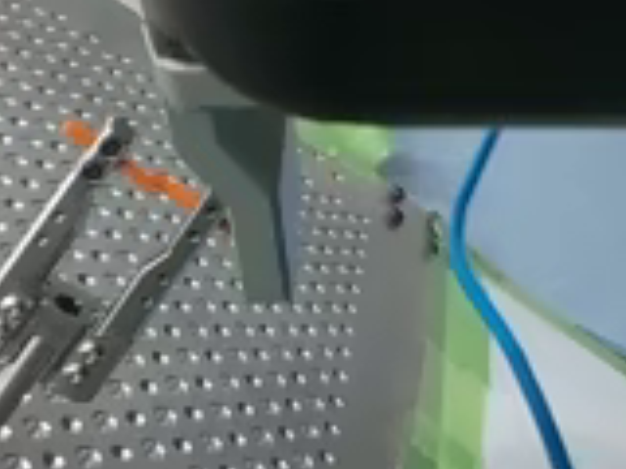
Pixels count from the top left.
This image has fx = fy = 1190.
Which is further off, the surface at 440,349 or the surface at 600,388? Return JSON.
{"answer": "surface at 600,388"}
How far is the surface at 444,255 from me, looking through this camera? Answer in cm. Return JSON.
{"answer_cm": 71.8}
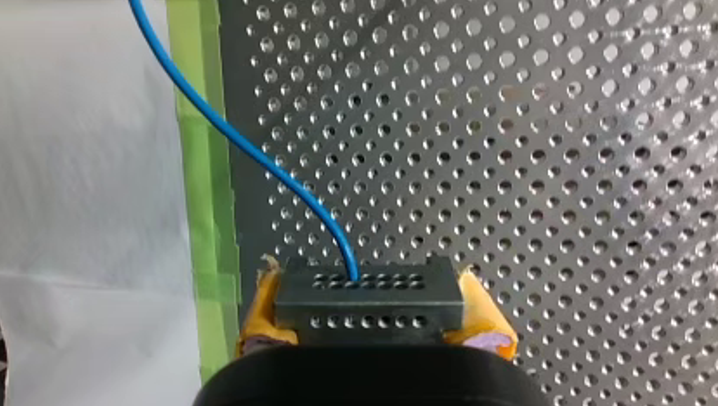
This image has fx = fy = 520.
Which is further off, the surface at 37,162 or the surface at 422,335? Return JSON.
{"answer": "surface at 37,162"}
How far is the surface at 193,271 from me, looking through this camera? Answer in cm. Return JSON.
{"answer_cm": 43.7}
